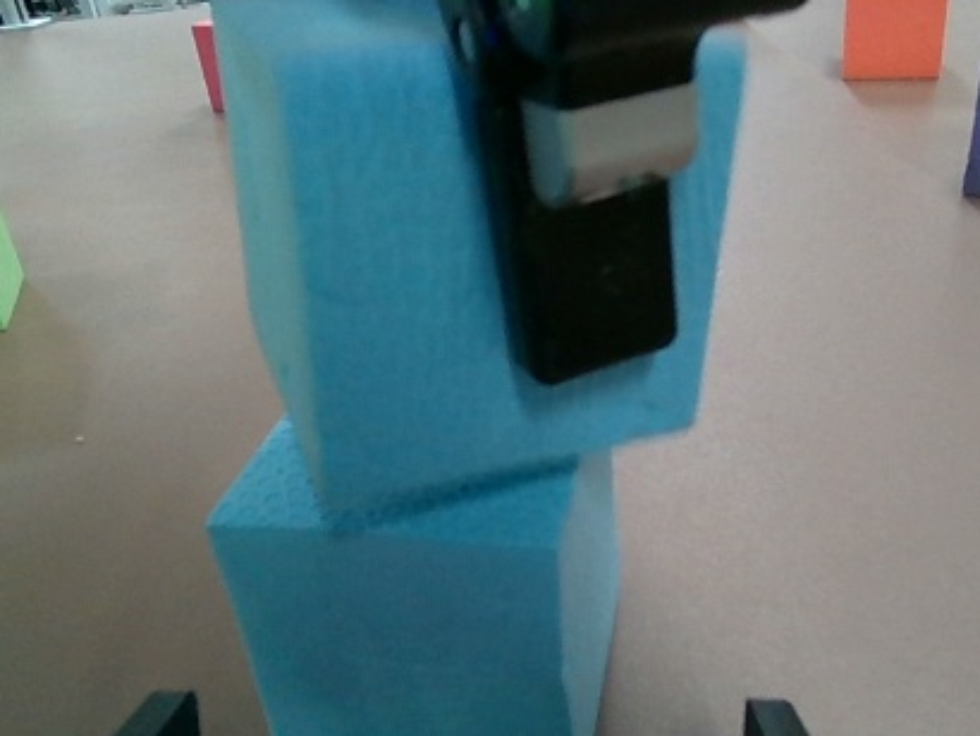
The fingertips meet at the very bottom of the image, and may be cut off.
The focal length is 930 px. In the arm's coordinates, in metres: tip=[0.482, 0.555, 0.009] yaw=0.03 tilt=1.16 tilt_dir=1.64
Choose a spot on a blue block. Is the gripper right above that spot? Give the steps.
Blue block: at (369, 244)
Going straight down, the gripper lands at: (480, 717)
Error right in the image ≈ -0.003 m
Error up in the image ≈ 0.001 m
Image right, in the arm's axes = (cos(yaw), sin(yaw)) = (cos(0.03), sin(0.03)) = (1.000, 0.030)
Image up, in the arm's axes = (-sin(yaw), cos(yaw)) = (-0.030, 1.000)
Move = error right · image right + error up · image up = -0.003 · (1.000, 0.030) + 0.001 · (-0.030, 1.000) = (-0.003, 0.001) m
New position = tip + move = (0.482, 0.555) + (-0.003, 0.001) = (0.479, 0.556) m
Length of the move = √((-0.003)² + 0.001²) = 0.003 m
Lined up (within 0.02 m)? 0.003 < 0.02, so yes
